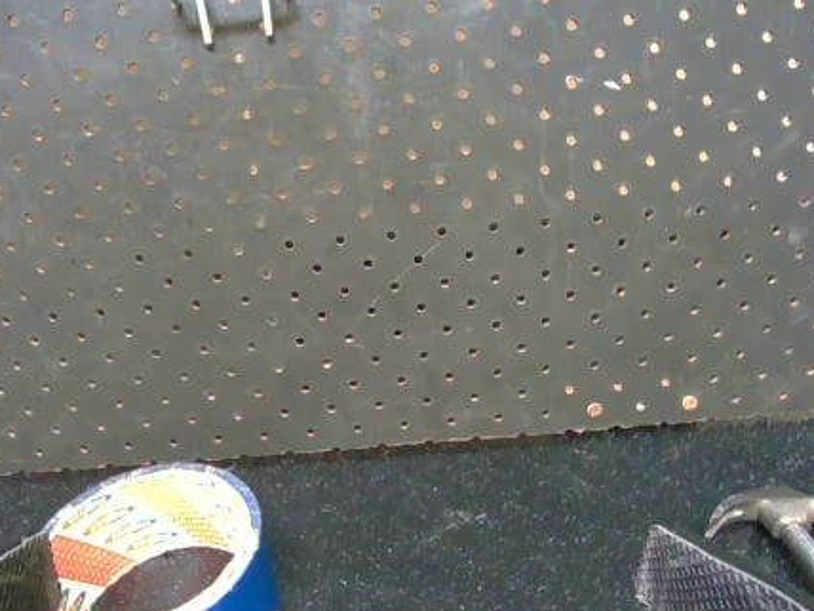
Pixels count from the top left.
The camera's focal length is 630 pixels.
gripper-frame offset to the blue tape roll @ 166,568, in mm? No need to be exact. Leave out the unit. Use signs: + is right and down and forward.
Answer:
(-88, 155, 132)
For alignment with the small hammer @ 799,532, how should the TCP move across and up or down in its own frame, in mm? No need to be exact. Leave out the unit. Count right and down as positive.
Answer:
(187, 117)
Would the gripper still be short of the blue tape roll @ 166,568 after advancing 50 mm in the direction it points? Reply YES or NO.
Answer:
YES
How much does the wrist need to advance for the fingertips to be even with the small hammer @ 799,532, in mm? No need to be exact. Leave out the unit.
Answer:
122
